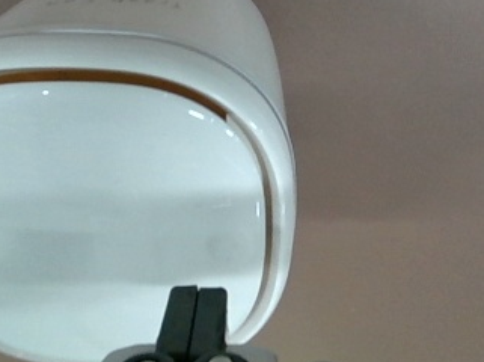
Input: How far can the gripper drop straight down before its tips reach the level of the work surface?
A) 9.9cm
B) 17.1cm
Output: B
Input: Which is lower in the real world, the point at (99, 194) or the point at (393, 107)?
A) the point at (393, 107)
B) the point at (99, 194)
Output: A
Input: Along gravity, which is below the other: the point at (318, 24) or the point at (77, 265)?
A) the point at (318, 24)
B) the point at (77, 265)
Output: A
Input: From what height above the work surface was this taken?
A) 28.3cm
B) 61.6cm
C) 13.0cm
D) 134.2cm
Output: A
